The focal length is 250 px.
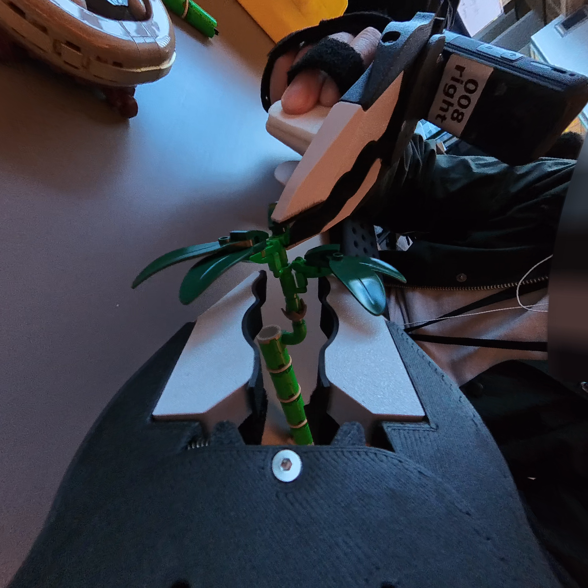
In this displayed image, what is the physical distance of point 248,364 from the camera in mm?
77

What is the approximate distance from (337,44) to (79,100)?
0.16 meters

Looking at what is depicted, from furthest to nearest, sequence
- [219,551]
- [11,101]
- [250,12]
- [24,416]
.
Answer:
1. [250,12]
2. [11,101]
3. [24,416]
4. [219,551]

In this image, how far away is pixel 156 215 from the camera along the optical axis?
17.0 cm

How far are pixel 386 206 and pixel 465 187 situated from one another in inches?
4.24

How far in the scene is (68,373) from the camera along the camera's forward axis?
0.12m

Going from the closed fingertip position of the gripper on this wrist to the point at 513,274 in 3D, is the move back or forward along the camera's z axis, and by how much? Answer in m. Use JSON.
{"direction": "forward", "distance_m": 0.169}

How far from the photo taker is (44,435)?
107mm

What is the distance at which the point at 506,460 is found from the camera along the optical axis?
0.27 meters

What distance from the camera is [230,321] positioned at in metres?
0.09

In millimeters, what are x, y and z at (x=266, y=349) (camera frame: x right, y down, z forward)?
(-15, 31, 137)

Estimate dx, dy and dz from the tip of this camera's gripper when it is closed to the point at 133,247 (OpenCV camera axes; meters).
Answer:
(-0.099, -0.015, 0.001)

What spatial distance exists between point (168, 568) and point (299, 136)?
0.508ft

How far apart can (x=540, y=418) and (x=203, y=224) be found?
1.292 ft

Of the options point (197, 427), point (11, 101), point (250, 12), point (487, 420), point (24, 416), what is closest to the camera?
point (197, 427)

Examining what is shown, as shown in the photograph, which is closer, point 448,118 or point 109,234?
point 109,234

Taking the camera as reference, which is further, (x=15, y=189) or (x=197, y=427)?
(x=15, y=189)

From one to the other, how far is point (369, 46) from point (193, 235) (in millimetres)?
156

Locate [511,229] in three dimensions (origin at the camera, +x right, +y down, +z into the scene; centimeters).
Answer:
(29.3, -8.7, 33.3)

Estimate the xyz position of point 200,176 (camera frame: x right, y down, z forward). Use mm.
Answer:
(-78, -97, 205)

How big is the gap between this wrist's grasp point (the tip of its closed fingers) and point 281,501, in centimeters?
12.0

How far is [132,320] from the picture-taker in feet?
0.47

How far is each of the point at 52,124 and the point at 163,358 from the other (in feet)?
0.54

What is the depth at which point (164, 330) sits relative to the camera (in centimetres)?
15.2

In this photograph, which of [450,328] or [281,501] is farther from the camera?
[450,328]

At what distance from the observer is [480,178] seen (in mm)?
348

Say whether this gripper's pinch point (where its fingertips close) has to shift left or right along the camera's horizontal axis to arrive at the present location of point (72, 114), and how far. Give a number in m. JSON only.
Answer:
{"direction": "left", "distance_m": 0.135}
